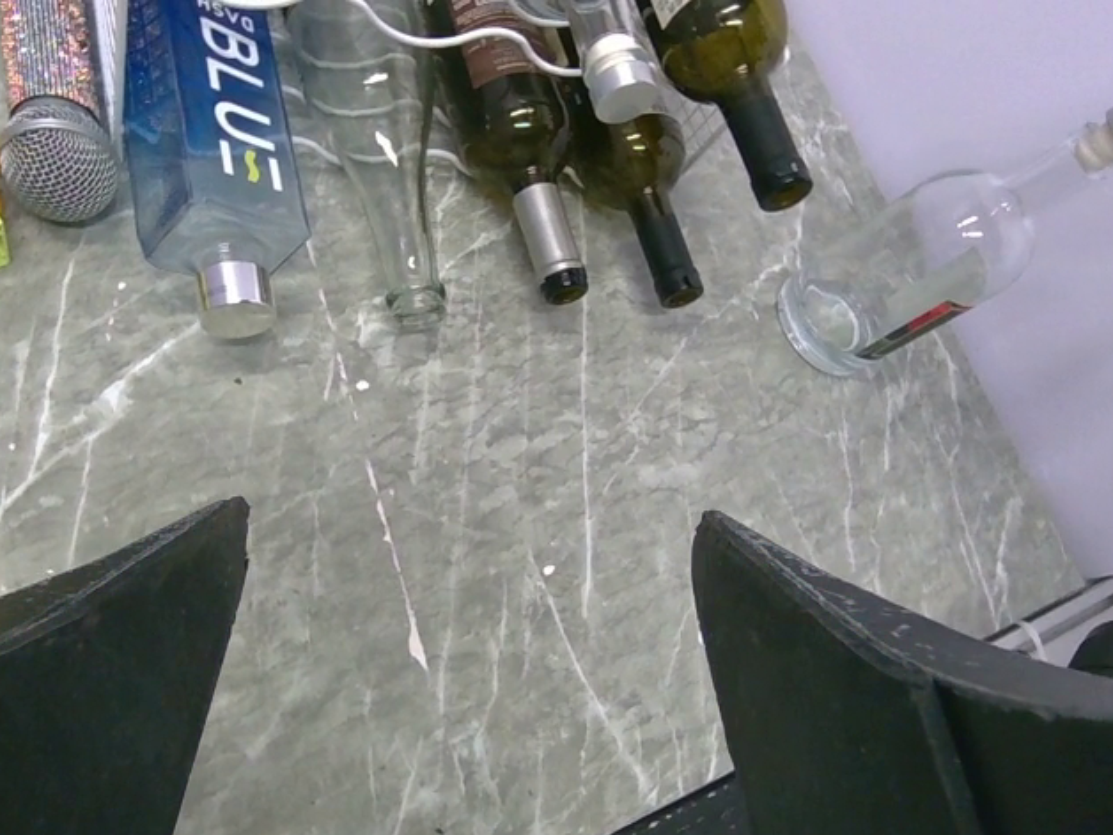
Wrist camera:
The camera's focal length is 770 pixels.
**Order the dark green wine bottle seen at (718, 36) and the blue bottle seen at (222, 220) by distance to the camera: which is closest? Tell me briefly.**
The blue bottle, by the look of it.

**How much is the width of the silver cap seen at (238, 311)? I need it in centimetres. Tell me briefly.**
Approximately 3.2 cm.

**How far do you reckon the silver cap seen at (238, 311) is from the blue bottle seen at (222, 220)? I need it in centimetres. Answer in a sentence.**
They're about 3.9 cm apart.

